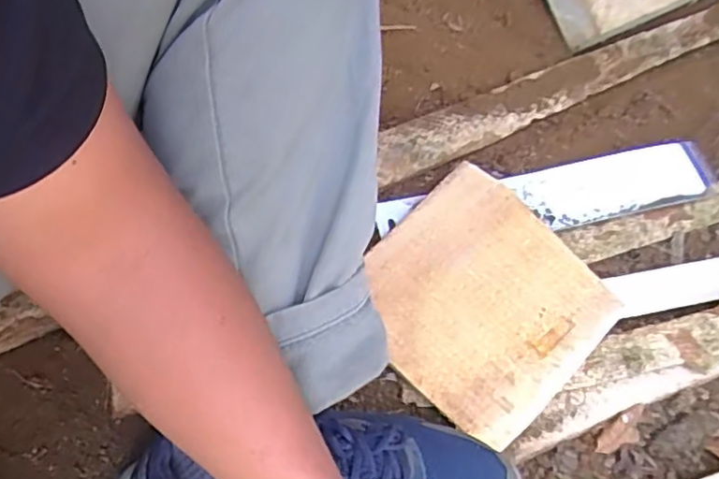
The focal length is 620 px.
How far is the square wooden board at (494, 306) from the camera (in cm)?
54.1
